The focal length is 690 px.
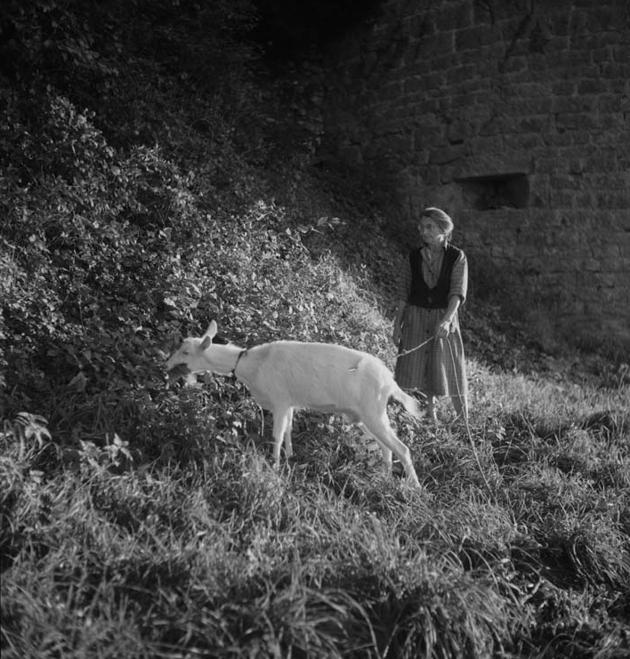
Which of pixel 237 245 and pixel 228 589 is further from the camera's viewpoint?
pixel 237 245

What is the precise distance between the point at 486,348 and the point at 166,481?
5.47 meters

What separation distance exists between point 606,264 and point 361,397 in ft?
22.0

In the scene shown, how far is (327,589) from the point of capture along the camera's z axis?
3.58 meters

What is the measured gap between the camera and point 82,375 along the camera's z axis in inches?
187

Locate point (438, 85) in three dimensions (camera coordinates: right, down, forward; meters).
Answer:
(1.91, -3.77, 10.67)

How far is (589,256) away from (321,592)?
25.4 ft

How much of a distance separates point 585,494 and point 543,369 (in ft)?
12.3

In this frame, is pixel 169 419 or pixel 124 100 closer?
pixel 169 419

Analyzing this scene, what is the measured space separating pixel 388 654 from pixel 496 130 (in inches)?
332

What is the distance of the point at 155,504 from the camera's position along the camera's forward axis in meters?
3.97

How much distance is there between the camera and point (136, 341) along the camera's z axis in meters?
5.22

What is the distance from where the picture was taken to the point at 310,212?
9.24 m

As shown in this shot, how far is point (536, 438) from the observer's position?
5729 mm

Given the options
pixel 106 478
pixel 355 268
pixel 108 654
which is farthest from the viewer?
pixel 355 268

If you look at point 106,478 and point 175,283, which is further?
point 175,283

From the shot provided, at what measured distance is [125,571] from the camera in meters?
3.54

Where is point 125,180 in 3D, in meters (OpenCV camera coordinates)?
(-1.80, -1.41, 6.53)

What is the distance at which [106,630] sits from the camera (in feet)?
10.3

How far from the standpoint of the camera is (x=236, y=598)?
3.44 meters

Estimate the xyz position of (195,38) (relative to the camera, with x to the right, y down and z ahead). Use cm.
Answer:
(-151, -368, 872)

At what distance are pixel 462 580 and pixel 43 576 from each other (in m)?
2.18

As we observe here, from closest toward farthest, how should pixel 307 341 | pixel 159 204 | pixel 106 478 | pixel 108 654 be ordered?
pixel 108 654 → pixel 106 478 → pixel 307 341 → pixel 159 204
